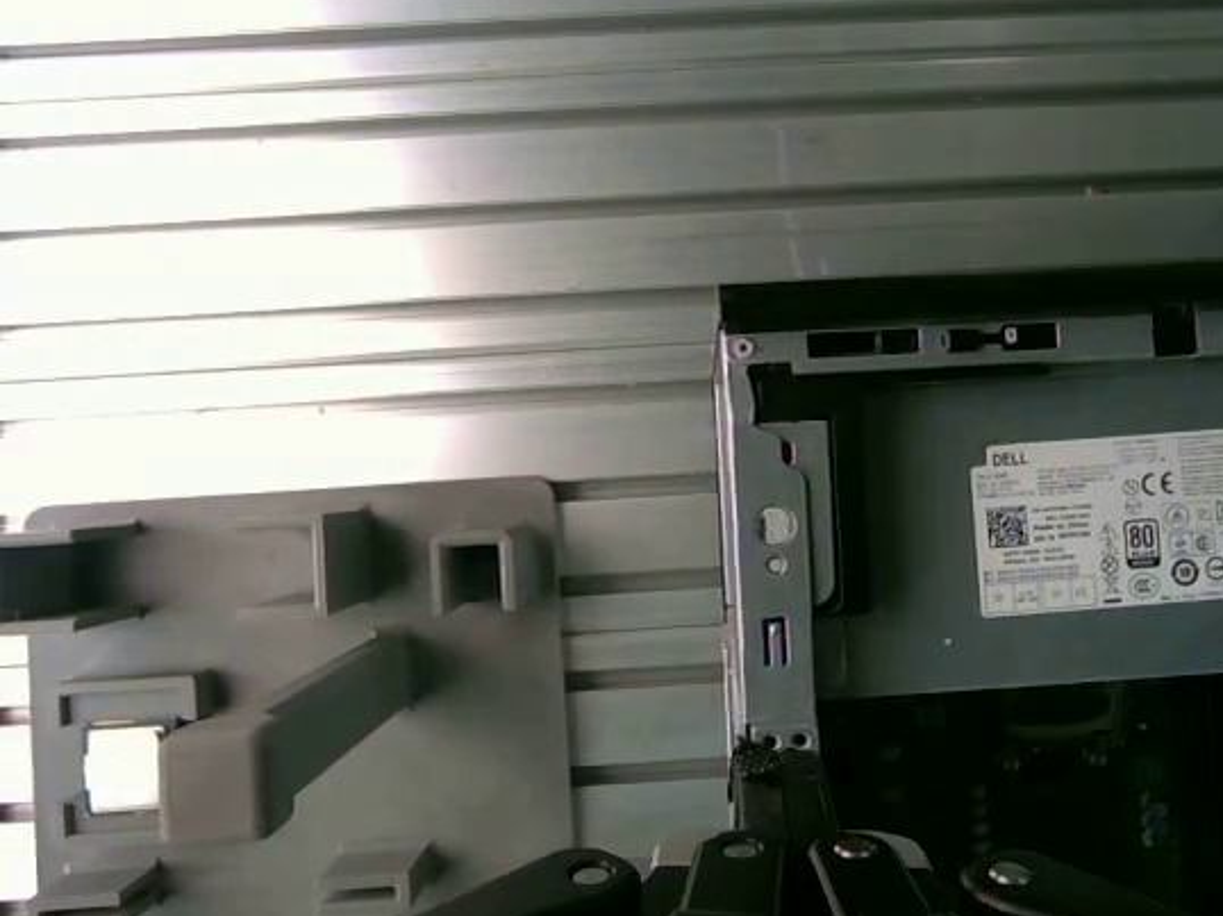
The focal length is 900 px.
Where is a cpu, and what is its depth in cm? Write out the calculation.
Pixel: (114, 769)
Endpoints: (123, 723), (123, 812)
Size in the image = 812 - 723 = 89 px
Actual size ≈ 3.5 cm
Distance from the camera = focal length × actual size / size in the image = 900 × 3.5 / 89 = 35.4 cm
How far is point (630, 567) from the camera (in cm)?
38.0
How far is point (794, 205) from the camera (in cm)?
38.6
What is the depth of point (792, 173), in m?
0.386
